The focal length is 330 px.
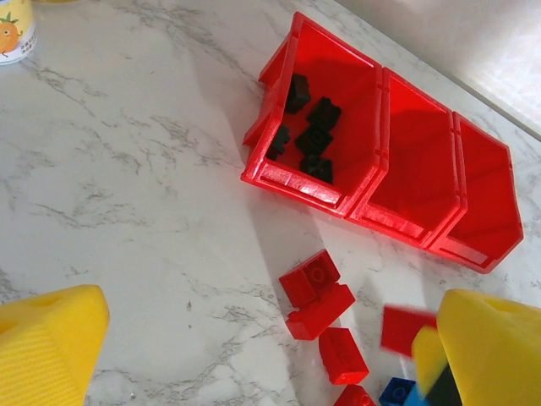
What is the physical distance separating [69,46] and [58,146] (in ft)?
0.331

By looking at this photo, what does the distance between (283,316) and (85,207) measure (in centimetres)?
20.0

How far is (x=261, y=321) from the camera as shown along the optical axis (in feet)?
1.001

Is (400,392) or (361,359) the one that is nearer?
(361,359)

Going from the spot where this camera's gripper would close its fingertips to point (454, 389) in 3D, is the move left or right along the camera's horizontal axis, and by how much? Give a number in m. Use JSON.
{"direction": "right", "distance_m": 0.095}

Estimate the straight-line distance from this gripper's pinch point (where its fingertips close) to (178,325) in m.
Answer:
0.205

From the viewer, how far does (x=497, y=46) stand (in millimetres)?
566

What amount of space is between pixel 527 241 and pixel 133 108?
0.645 m

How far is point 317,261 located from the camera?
0.328 meters

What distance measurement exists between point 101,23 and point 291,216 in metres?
0.270

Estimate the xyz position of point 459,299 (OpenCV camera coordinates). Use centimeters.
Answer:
(4.9, 2.6, 8.5)

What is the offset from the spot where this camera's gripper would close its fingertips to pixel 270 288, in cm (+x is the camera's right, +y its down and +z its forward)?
(0.1, 5.4, 22.4)

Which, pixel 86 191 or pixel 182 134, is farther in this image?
pixel 182 134

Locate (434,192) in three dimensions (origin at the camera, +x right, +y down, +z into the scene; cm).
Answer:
(19.9, -1.1, 39.6)

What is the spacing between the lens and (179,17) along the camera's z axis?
367 mm

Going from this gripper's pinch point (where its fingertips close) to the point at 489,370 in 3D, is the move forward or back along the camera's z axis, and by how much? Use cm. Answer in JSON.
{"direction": "back", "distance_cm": 2.1}

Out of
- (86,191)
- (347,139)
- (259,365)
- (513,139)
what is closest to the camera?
(86,191)

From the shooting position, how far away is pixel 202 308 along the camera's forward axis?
0.932ft

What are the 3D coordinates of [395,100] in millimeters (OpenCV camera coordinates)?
(157, -126, 411)

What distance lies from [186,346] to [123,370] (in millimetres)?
48

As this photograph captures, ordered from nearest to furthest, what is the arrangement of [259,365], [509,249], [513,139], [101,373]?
[101,373] < [259,365] < [509,249] < [513,139]

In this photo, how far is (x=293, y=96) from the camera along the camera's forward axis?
0.371m

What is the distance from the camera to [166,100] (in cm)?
32.9

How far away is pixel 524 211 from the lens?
1.950ft

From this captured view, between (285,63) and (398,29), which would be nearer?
(285,63)

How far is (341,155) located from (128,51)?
0.247m

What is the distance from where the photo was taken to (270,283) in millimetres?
320
